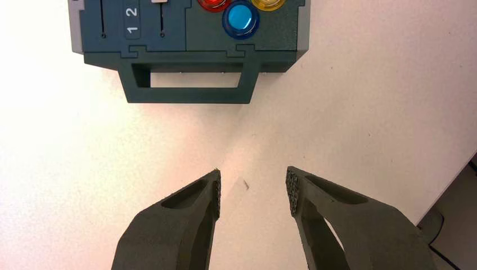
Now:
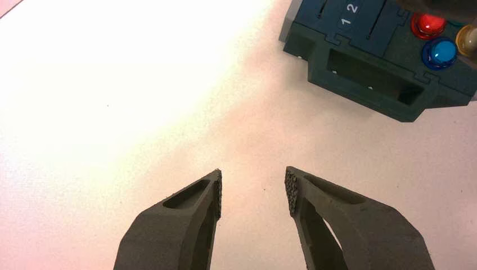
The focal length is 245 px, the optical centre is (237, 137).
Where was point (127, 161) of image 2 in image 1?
[44, 236]
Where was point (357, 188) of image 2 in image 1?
[264, 174]
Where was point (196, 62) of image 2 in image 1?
[56, 118]
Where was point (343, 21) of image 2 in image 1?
[129, 29]
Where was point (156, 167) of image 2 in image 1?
[72, 231]
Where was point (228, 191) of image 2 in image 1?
hidden
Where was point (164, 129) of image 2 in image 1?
[60, 193]
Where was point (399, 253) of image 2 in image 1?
on the gripper
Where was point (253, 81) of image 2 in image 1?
[116, 113]
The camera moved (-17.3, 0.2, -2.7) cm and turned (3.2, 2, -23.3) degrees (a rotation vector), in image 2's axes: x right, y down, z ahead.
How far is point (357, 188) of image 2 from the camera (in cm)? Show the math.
Same point in image 1: (264, 174)
Lens distortion: small
Corrected for the turn = (264, 174) rotated by (-3.2, -2, 23.3) degrees = (236, 194)
Shift in x = 236 − 357 = -121 px
Pixels from centre = 236 − 237 = -1 px
Depth = (focal length × move right − pixels from centre × move ahead) ÷ shift = (245 × (-17.3) − (-1) × (-2.7)) ÷ (-121) = (-4238.5 − 2.7) ÷ (-121) = -4241.2 ÷ (-121) = 35.1 cm
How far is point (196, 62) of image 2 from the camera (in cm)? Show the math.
Same point in image 1: (56, 118)
Lens distortion: small
Corrected for the turn = (56, 118) rotated by (-3.2, -2, 23.3) degrees = (65, 58)
Shift in x = 65 − 196 = -131 px
Pixels from centre = 65 − 237 = -172 px
Depth = (focal length × move right − pixels from centre × move ahead) ÷ shift = (245 × (-17.3) − (-172) × (-2.7)) ÷ (-131) = (-4238.5 − 464.4) ÷ (-131) = -4702.9 ÷ (-131) = 35.9 cm
